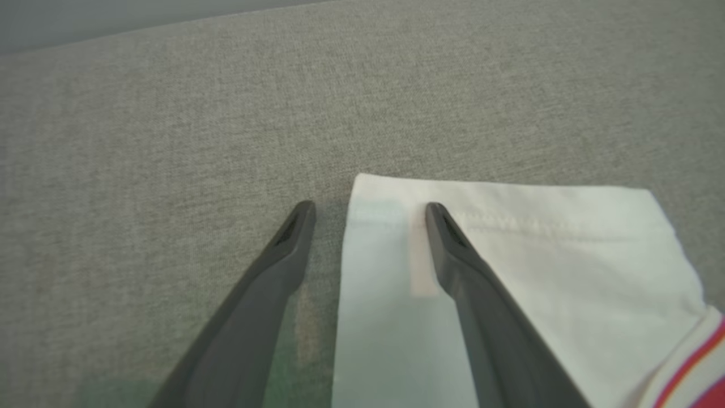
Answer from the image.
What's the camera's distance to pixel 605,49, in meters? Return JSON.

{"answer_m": 0.136}

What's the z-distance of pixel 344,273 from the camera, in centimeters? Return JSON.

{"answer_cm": 8.9}

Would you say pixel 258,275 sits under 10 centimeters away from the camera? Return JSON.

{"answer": true}

